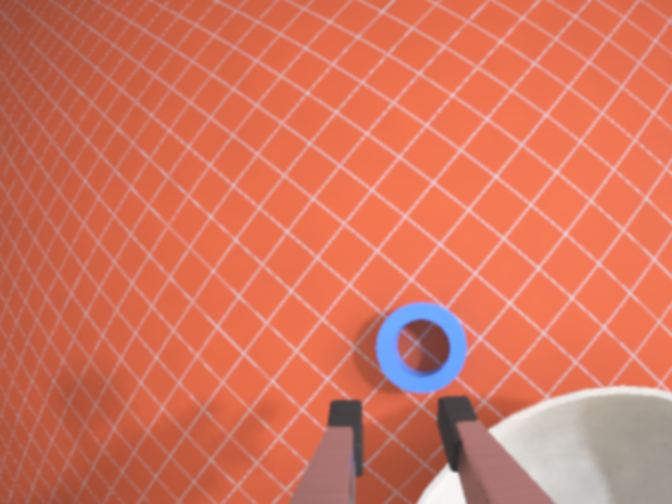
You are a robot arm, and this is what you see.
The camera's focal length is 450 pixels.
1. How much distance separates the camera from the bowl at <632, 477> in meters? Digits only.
0.199
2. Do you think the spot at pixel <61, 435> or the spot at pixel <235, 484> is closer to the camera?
spot at pixel <235, 484>
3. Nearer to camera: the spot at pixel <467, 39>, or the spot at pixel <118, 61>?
spot at pixel <467, 39>
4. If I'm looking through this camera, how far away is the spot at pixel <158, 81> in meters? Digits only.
0.331
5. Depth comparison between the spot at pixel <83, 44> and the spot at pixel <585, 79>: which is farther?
spot at pixel <83, 44>
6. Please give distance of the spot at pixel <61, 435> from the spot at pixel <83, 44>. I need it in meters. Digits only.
0.373
